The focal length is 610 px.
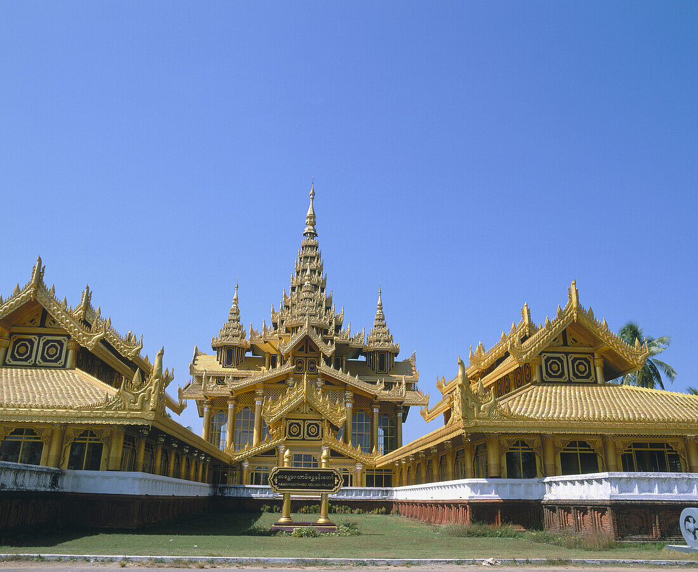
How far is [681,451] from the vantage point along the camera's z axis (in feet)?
64.4

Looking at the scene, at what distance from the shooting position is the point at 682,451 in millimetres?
19641

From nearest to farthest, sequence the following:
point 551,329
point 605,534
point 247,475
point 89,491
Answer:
point 605,534, point 89,491, point 551,329, point 247,475

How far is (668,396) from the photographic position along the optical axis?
21.0 m

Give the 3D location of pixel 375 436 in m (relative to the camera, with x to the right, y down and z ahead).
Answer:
(1.84, 10.52, 42.34)

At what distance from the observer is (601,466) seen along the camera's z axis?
19453 millimetres

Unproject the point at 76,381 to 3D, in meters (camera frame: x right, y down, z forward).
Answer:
(-9.35, 3.27, 20.78)

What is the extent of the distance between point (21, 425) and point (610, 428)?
1794 centimetres

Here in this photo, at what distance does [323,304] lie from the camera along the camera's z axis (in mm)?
49719

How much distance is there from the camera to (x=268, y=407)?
1300 inches

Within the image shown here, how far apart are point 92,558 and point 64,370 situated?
12623 millimetres

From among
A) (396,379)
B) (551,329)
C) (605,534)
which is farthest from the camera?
(396,379)

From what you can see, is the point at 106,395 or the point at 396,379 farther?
the point at 396,379

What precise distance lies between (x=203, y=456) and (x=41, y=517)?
15341mm

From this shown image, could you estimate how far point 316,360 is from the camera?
42562mm

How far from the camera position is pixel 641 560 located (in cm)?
1083

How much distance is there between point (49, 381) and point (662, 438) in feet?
67.0

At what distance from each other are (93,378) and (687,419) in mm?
19732

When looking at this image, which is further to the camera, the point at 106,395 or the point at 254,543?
the point at 106,395

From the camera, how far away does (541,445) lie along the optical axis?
19.4 m

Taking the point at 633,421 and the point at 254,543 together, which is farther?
the point at 633,421

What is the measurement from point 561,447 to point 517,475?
171 centimetres

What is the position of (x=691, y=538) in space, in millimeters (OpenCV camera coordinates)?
(6709, 4937, 11867)
